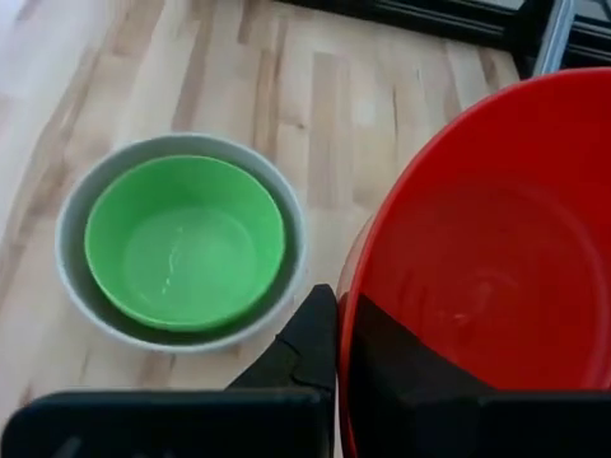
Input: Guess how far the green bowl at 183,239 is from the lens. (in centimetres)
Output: 31.1
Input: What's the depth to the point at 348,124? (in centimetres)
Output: 43.0
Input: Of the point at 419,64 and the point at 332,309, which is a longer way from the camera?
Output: point at 419,64
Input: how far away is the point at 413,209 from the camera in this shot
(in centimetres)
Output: 12.1
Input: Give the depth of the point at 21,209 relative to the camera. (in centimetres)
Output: 31.0
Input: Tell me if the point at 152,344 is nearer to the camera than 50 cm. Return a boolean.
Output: true
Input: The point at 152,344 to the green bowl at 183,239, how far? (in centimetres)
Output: 8.5
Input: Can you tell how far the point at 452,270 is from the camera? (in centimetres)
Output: 12.7
